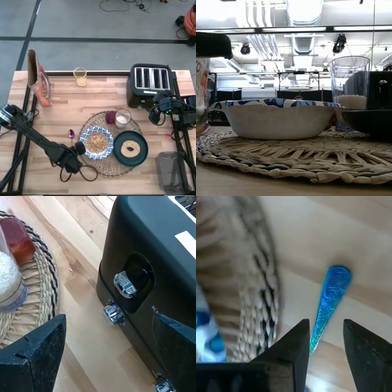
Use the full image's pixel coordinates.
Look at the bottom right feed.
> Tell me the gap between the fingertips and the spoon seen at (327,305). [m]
0.018 meters.
